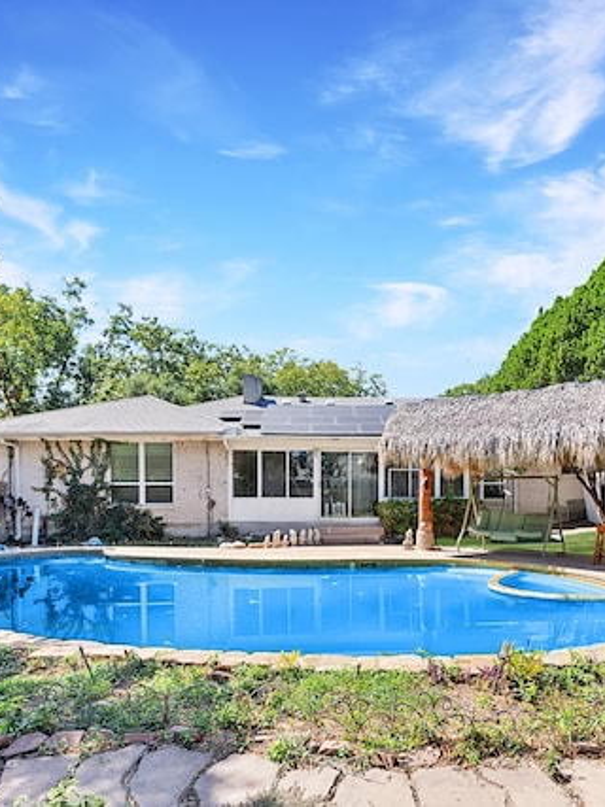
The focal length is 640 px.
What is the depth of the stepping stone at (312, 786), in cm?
330.8
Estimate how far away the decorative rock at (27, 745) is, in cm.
367.4
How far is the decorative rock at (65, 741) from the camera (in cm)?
371.1
